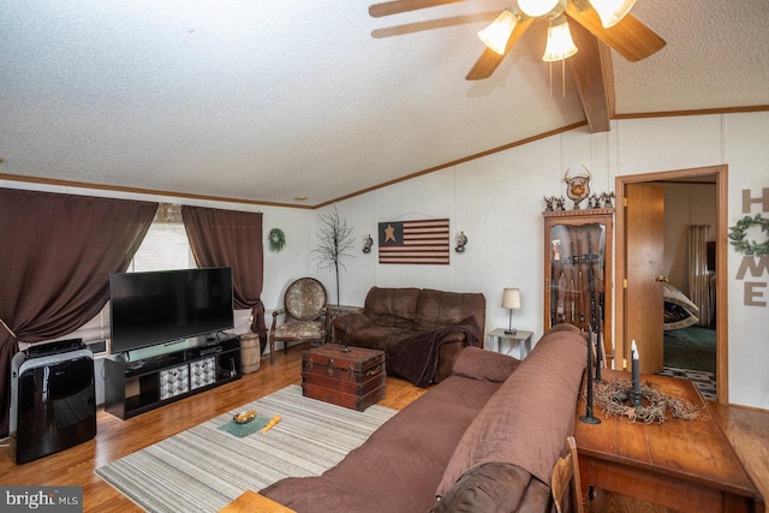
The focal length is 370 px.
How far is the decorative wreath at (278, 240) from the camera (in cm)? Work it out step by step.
Endpoints: (276, 227), (276, 252)
Actual span ≈ 36.0 cm
Span in the image = 252 - 227 = 25 px
Depth = focal length · actual span / span in the image = 370 · 36.0 / 25 = 532.8 cm
